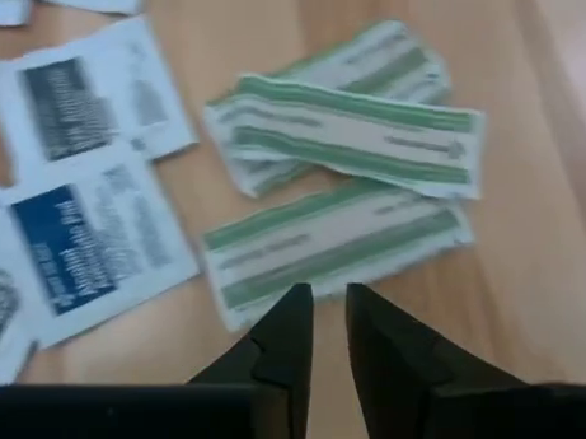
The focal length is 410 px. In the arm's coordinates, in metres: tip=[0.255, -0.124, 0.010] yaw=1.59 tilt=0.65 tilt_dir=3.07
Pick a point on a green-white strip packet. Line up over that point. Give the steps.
Green-white strip packet: pixel (346, 236)
Going straight down, the gripper lands at: (322, 312)
Gap right in the picture ≈ 0.007 m
Gap up in the picture ≈ 0.024 m
Picture right, in the arm's axes = (cos(yaw), sin(yaw)) = (cos(1.59), sin(1.59)) = (-0.019, 1.000)
Picture up, in the arm's axes = (-sin(yaw), cos(yaw)) = (-1.000, -0.019)
Move = gap right × picture right + gap up × picture up = 0.007 × (-0.019, 1.000) + 0.024 × (-1.000, -0.019) = (-0.024, 0.007) m
Goal = tip + move = (0.255, -0.124) + (-0.024, 0.007) = (0.231, -0.117) m
Distance to move = √((-0.024)² + 0.007²) = 0.025 m
Already lined up (within 0.02 m)? 0.025 ≥ 0.02, so no
